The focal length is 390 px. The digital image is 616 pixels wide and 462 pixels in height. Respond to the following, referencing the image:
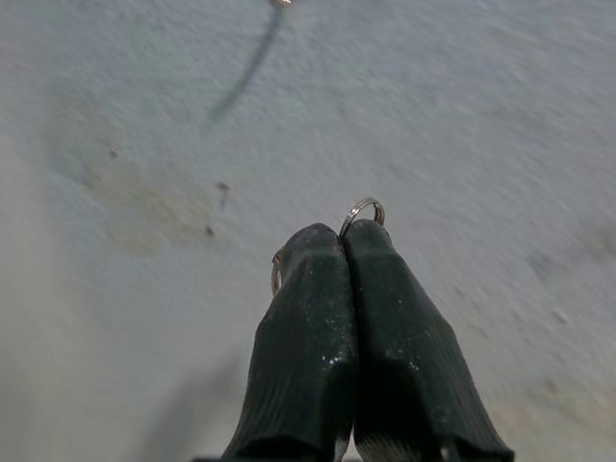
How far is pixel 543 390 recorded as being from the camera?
0.144m

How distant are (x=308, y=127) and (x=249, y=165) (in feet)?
0.102

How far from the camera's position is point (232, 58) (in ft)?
0.475

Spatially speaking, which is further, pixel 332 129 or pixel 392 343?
pixel 332 129

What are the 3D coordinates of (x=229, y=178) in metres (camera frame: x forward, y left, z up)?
(0.168, 0.034, 0.020)

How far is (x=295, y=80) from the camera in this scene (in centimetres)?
14.0

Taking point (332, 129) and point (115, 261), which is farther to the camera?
point (115, 261)

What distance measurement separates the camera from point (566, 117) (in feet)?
0.371

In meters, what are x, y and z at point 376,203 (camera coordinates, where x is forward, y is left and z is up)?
(0.143, -0.025, 0.008)

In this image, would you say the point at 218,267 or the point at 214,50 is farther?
the point at 218,267

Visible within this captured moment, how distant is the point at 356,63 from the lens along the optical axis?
13.1 centimetres

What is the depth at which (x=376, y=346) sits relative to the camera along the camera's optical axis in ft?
0.200

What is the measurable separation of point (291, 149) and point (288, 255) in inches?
2.90

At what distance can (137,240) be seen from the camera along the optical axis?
0.660 feet

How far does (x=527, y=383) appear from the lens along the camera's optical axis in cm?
14.6

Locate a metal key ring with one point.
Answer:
[362,210]

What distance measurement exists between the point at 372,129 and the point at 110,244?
0.154 meters

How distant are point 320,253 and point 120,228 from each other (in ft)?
0.530
